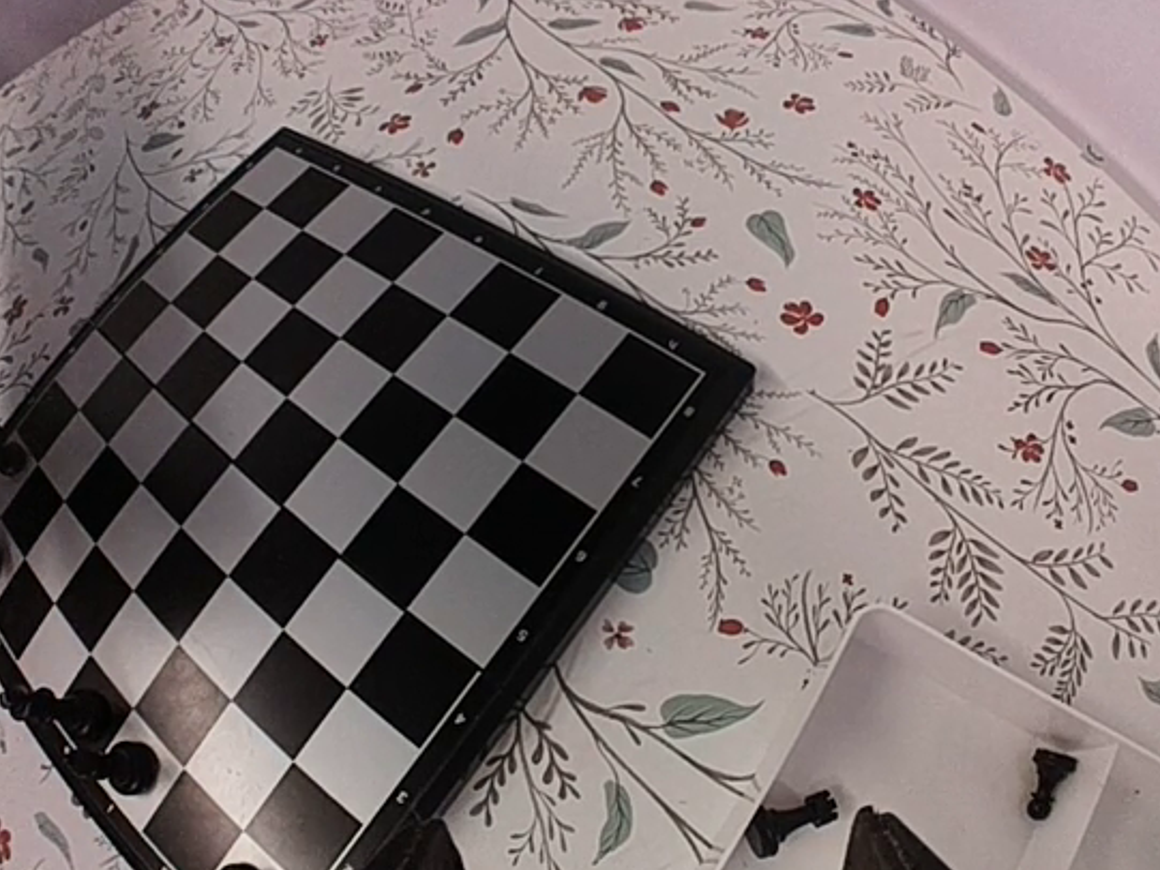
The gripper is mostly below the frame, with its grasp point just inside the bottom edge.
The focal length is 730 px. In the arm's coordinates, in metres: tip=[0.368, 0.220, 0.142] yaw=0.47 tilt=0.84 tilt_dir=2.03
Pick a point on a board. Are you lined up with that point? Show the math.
Board: pixel (357, 446)
Spot straight below the gripper: (644, 813)
Error right in the image ~ -0.101 m
Error up in the image ~ 0.123 m
Image right, in the arm's axes = (cos(yaw), sin(yaw)) = (cos(0.47), sin(0.47)) = (0.892, 0.453)
Image up, in the arm's axes = (-sin(yaw), cos(yaw)) = (-0.453, 0.892)
Move = error right * image right + error up * image up = -0.101 * (0.892, 0.453) + 0.123 * (-0.453, 0.892) = (-0.146, 0.064) m
Goal = tip + move = (0.368, 0.220) + (-0.146, 0.064) = (0.222, 0.284) m
Length of the move = sqrt((-0.146)**2 + 0.064**2) = 0.159 m
Lined up (within 0.02 m)? 0.159 >= 0.02, so no
